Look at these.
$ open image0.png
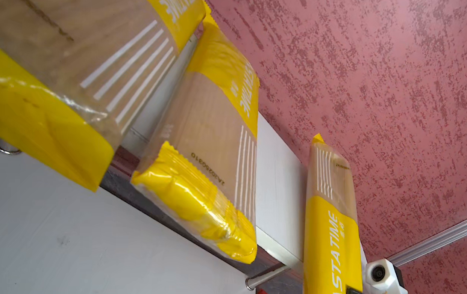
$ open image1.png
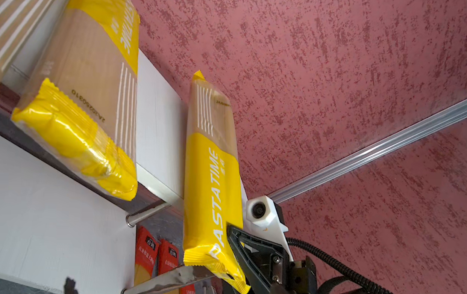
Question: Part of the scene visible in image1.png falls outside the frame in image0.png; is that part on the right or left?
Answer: Right.

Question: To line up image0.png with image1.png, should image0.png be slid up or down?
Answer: Up.

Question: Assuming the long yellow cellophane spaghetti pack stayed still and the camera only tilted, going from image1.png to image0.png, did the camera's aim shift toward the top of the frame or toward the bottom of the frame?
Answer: Toward the top of the frame.

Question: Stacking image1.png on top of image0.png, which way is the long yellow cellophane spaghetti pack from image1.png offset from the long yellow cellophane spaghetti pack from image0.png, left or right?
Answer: Left.

